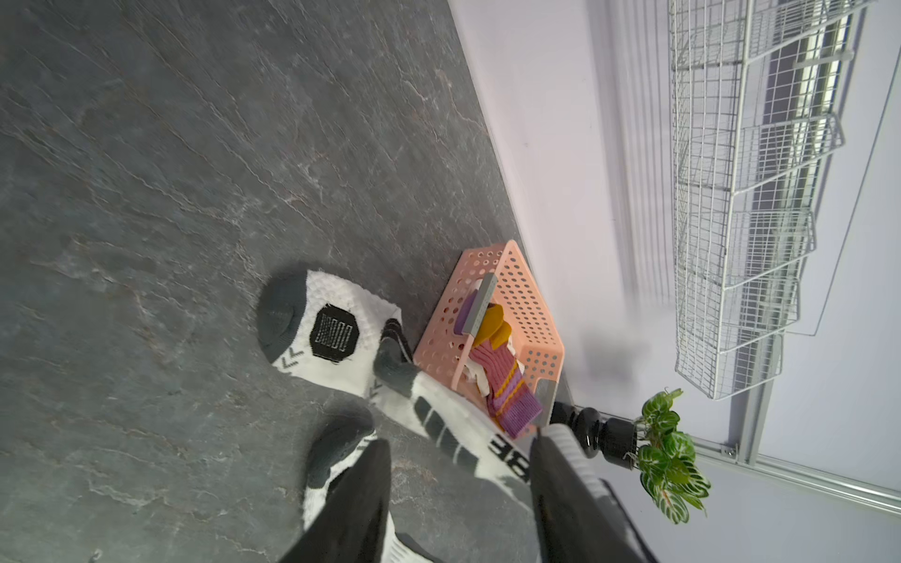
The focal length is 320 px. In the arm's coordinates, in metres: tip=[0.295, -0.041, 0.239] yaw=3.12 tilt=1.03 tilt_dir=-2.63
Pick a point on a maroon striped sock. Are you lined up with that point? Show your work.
Maroon striped sock: at (504, 385)
Going straight down, the gripper lands at: (196, 351)
Offset right in the image ≈ 0.382 m
Offset up in the image ≈ -0.120 m
Image right, in the arm's axes = (cos(yaw), sin(yaw)) = (cos(3.12), sin(3.12)) = (-1.000, 0.022)
Image up, in the arm's axes = (-sin(yaw), cos(yaw)) = (-0.022, -1.000)
Move = offset right · image right + offset up · image up = 0.382 · (-1.000, 0.022) + (-0.120) · (-0.022, -1.000) = (-0.379, 0.128) m
New position = tip + move = (0.295, -0.041) + (-0.379, 0.128) = (-0.084, 0.087) m
Distance to move = √((-0.379)² + 0.128²) = 0.400 m
Lined up (within 0.02 m)? 0.400 ≥ 0.02, so no
